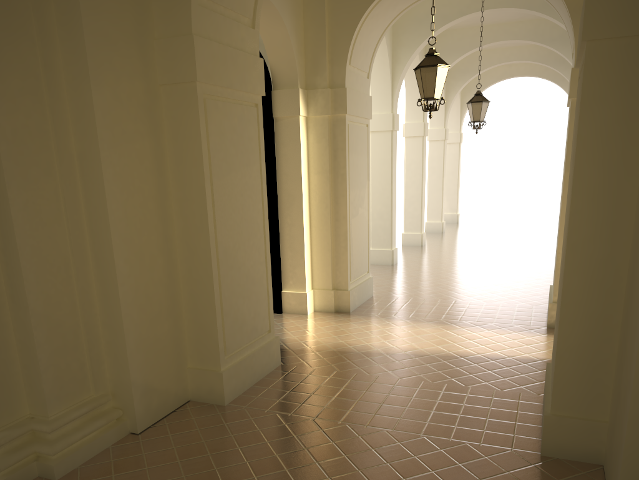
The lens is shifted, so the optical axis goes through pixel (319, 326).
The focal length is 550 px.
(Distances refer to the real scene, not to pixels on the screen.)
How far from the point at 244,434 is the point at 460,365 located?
3.32 metres

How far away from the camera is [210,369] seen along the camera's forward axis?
652cm

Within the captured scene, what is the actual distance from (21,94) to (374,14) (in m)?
6.67

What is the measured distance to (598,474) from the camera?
488cm

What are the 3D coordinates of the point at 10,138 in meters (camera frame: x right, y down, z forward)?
(-2.59, -1.59, 4.59)

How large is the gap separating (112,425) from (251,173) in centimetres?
338

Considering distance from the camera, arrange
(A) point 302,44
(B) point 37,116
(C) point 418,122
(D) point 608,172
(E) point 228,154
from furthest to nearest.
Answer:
(C) point 418,122 > (A) point 302,44 > (E) point 228,154 > (B) point 37,116 > (D) point 608,172

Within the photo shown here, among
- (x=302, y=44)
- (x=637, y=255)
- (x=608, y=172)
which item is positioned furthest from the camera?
(x=302, y=44)

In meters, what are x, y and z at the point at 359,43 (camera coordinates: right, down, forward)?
(0.69, -4.93, 9.50)

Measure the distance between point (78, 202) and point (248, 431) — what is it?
2860mm

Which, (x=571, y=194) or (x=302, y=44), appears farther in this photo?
(x=302, y=44)

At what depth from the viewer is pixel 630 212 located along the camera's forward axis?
4.43 m

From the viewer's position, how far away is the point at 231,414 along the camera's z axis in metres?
6.28

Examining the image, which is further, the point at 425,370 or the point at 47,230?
the point at 425,370

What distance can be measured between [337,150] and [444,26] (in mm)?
6119

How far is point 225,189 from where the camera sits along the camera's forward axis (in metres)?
6.24

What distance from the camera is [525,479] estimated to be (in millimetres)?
4824

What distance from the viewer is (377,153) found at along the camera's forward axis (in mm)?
14683

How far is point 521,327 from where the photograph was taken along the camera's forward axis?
9.22 m

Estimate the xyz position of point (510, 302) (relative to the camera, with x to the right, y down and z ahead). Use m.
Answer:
(3.82, -0.50, 10.92)

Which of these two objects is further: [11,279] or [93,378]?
[93,378]

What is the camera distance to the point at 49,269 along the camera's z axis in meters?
5.06

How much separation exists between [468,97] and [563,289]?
21920mm
